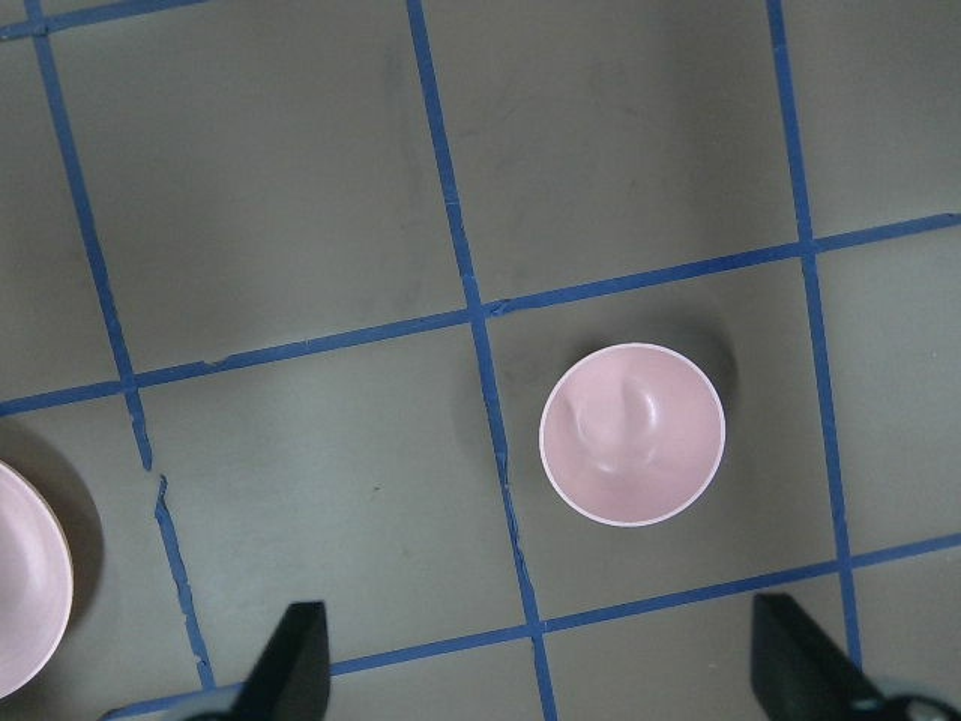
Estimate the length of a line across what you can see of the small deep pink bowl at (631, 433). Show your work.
Real span: about 11.9 cm
Edges: (632, 343), (632, 526)
Apparent span = 526 - 343 = 183 px
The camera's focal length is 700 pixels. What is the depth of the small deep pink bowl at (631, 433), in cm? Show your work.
Distance from the camera = focal length * real span / apparent span = 700 * 11.9 / 183 = 45.5 cm
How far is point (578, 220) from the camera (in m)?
0.473
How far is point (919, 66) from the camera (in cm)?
46.7
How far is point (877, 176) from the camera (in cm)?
47.7
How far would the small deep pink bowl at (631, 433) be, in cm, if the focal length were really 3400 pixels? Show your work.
Distance from the camera = focal length * real span / apparent span = 3400 * 11.9 / 183 = 221.1 cm
